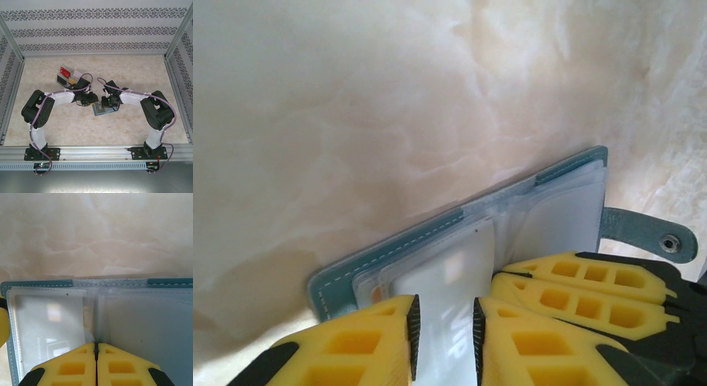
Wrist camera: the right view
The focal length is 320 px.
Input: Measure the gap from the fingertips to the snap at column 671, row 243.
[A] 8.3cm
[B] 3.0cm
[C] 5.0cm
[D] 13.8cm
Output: [D]
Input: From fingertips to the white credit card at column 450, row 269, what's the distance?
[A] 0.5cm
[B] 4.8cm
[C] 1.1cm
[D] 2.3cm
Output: [D]
